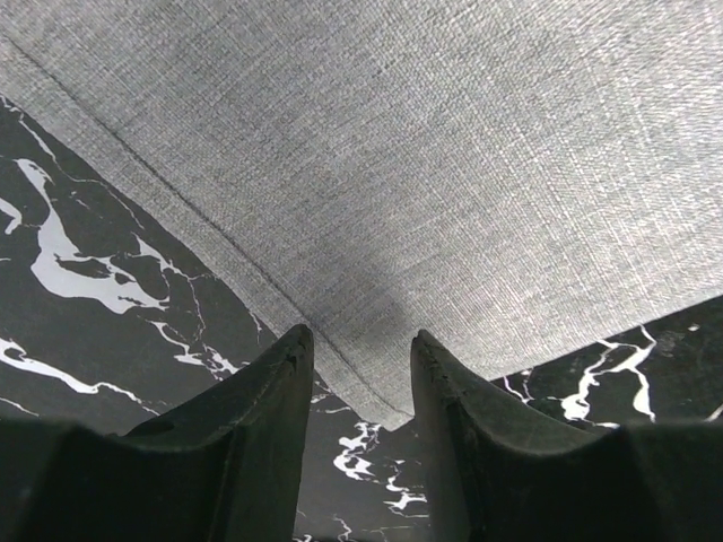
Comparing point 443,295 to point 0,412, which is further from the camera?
point 0,412

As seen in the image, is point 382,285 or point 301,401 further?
point 382,285

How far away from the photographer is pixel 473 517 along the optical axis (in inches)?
2.41

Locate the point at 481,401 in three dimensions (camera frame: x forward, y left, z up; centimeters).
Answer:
(8.6, -2.1, -2.3)

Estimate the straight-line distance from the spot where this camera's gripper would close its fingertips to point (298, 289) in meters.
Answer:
0.024

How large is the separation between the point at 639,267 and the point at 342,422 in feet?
0.427

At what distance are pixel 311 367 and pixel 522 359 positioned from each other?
84 millimetres

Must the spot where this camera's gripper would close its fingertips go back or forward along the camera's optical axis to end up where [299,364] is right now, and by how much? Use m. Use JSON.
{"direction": "back", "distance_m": 0.034}

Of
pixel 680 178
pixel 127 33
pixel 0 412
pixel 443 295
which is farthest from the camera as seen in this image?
pixel 0 412

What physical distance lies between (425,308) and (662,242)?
74 millimetres

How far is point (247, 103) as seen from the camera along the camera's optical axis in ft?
0.378

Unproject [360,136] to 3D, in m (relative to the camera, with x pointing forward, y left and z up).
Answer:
(0.121, 0.000, 0.033)

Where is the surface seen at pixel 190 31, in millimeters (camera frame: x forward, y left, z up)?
(104, 36, 51)

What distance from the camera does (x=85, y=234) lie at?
13.9 centimetres

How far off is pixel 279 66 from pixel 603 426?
204 millimetres

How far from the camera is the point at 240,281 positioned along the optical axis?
15.3cm

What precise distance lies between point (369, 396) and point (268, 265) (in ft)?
0.254

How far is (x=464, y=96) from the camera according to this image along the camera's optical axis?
11.4 cm

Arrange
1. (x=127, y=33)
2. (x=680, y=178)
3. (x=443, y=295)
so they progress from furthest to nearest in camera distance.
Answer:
1. (x=443, y=295)
2. (x=680, y=178)
3. (x=127, y=33)

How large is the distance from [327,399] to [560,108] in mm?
136

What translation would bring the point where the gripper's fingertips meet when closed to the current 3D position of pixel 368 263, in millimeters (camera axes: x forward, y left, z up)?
(0, -3, 21)

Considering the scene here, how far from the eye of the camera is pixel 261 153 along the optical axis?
124 millimetres

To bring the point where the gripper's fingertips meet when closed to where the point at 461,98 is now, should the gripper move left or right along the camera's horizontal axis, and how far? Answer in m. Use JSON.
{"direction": "right", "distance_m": 0.024}

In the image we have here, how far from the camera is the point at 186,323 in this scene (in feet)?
0.543

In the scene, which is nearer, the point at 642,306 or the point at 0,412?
the point at 642,306

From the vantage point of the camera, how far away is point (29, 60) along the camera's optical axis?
10.7cm

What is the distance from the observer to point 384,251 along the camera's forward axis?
0.146m
